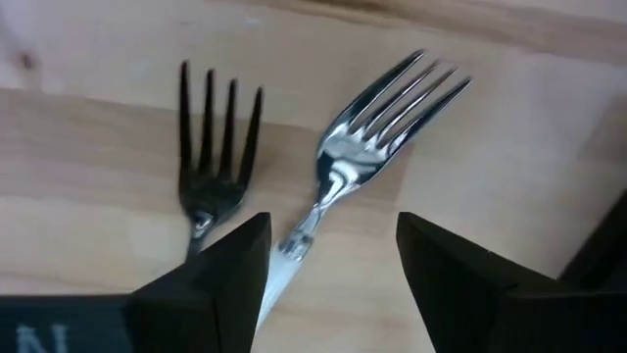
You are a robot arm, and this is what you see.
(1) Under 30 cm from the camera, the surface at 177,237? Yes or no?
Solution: yes
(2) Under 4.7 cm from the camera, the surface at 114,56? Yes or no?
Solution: no
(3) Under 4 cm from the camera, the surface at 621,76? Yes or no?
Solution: no
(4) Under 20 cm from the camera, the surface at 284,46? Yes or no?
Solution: yes
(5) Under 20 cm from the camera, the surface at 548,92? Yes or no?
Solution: yes
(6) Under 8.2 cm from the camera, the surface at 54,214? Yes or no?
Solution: no
